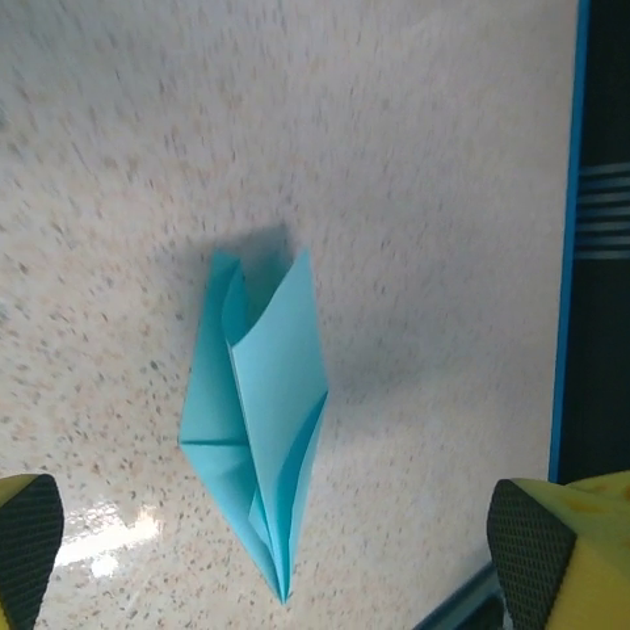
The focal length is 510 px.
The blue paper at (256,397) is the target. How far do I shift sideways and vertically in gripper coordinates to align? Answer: Shift 0.3 inches left and 2.7 inches down.
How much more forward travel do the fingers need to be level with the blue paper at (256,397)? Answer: Around 5.0 inches to go.
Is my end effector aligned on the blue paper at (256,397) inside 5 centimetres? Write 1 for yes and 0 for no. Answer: 0
